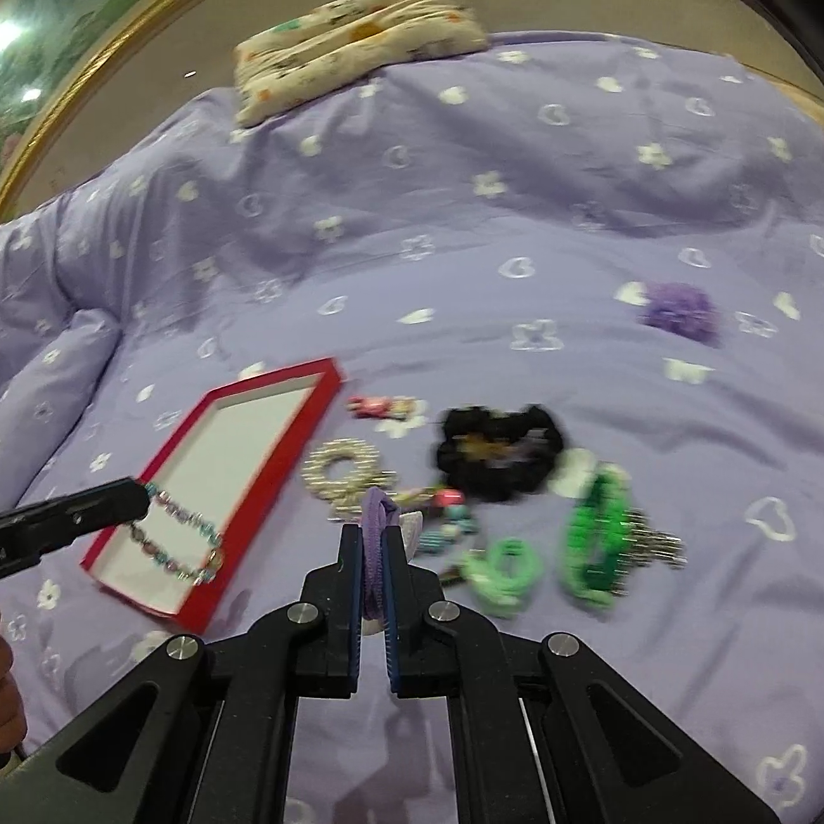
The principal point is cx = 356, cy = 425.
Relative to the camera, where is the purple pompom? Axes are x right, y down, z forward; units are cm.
(27.5, -10.8, 24.2)
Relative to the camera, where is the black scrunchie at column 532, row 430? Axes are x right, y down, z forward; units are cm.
(10.5, -0.3, 23.0)
